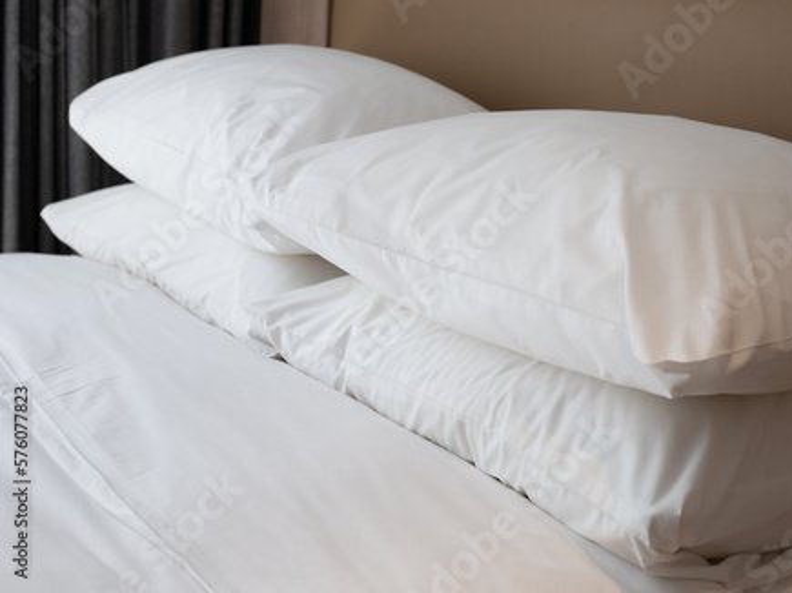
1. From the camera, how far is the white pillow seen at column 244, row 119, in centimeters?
217
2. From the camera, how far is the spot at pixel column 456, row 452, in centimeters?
178
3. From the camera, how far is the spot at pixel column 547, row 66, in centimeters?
238
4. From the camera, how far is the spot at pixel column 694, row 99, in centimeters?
216
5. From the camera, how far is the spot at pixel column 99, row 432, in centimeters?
175
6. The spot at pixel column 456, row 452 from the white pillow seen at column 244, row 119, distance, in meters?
0.65
